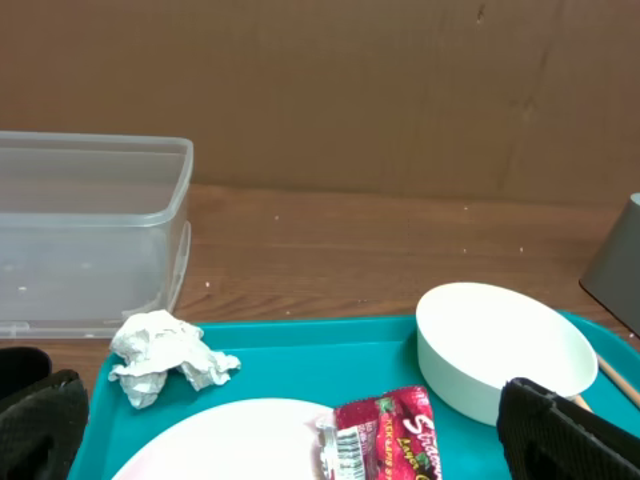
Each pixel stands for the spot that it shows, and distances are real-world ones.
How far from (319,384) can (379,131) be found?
0.380 metres

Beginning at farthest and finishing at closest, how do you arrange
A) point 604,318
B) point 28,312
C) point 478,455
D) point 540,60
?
point 540,60, point 604,318, point 28,312, point 478,455

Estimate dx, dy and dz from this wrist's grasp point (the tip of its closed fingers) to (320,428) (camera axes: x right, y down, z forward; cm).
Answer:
(0.7, 7.9, 16.4)

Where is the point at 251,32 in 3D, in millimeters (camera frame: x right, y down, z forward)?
(-83, -248, 512)

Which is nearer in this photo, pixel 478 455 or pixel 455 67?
pixel 478 455

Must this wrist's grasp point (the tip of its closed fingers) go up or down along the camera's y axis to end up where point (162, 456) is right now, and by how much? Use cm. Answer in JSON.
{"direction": "down", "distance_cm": 8.5}

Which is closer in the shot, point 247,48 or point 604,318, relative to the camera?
point 604,318

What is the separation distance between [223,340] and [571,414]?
27.8cm

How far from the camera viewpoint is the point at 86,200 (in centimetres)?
44.7

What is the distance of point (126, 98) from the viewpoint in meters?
0.535

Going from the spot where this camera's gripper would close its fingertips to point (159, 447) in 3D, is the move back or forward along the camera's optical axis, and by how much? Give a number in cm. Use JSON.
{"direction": "forward", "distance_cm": 13.7}

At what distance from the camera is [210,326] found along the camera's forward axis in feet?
1.072

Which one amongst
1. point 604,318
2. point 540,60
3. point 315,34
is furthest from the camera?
point 540,60

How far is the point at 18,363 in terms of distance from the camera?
0.254 metres

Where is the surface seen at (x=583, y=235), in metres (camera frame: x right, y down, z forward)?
(0.341, -0.006, 0.579)

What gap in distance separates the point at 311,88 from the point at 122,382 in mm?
417

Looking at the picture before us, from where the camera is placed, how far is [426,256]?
0.488 meters

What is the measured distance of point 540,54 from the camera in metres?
0.558

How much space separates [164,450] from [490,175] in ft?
1.834

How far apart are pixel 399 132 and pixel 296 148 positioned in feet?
0.458

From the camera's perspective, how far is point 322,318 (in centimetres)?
37.8

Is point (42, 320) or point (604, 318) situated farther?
point (604, 318)

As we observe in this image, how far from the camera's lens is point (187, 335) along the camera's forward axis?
0.286 metres

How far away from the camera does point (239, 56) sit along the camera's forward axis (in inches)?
20.64

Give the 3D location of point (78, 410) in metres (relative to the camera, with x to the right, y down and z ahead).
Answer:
(-0.052, 0.036, 0.089)

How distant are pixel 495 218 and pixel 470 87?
0.175 meters

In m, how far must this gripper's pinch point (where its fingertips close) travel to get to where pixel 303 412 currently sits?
0.185
